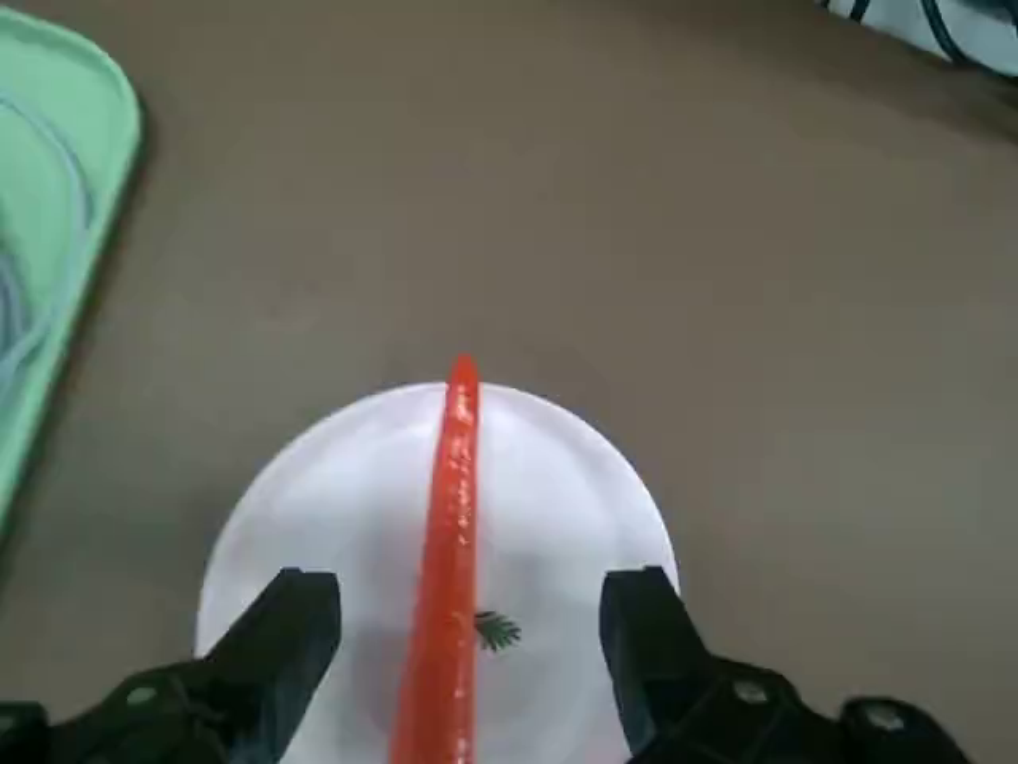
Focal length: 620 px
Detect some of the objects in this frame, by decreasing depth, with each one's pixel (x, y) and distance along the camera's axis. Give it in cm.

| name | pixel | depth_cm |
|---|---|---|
| black cable | [940, 35] | 31.4 |
| white plate | [560, 508] | 25.7 |
| green tray | [54, 72] | 23.8 |
| orange carrot | [435, 723] | 22.3 |
| grey cable | [23, 328] | 22.3 |

